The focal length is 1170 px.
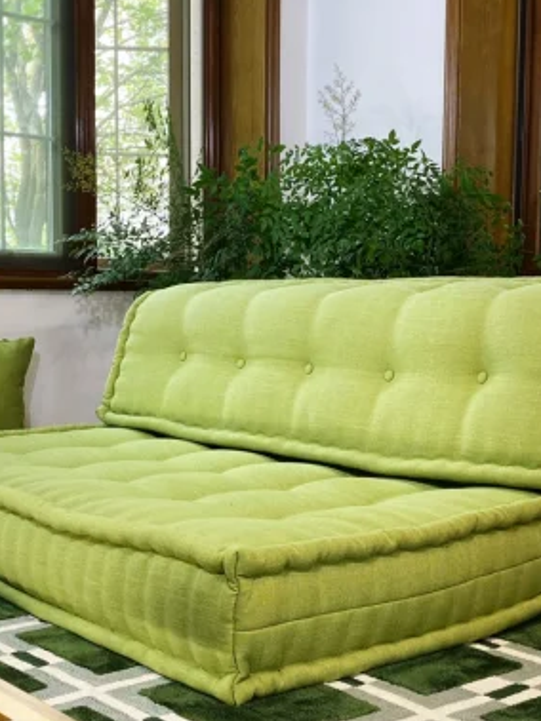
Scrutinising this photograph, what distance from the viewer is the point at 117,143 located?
17.0ft

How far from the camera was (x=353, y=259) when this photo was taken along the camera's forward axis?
3993mm

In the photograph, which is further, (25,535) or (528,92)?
(528,92)

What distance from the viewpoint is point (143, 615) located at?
2.04 metres

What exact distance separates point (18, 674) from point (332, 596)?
574 millimetres

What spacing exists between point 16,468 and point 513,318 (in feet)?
3.84

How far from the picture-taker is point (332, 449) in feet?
9.02

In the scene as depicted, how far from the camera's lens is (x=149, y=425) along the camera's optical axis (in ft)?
11.0

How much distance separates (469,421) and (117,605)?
86cm

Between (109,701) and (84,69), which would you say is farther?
(84,69)

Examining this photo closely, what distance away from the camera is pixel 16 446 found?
10.2 feet

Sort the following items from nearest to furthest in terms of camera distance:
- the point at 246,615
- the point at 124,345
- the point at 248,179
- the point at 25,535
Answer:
the point at 246,615, the point at 25,535, the point at 124,345, the point at 248,179

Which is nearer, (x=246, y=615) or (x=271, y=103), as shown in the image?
(x=246, y=615)

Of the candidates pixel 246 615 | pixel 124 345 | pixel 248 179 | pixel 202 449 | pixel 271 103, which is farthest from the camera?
pixel 271 103

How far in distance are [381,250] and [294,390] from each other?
3.78 feet

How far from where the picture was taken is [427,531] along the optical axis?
2074mm

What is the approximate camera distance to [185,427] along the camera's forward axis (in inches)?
126

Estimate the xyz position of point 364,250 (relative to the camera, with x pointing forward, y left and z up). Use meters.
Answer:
(3.98, -0.32, 0.38)

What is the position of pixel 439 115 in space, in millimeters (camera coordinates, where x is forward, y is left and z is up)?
(4771, -688, 999)

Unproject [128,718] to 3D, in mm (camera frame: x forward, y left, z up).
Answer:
(1828, 223, -565)

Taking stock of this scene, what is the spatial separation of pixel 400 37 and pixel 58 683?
3.66 meters

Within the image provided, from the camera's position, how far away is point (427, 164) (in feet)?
14.5

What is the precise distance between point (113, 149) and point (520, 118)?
1.75 meters
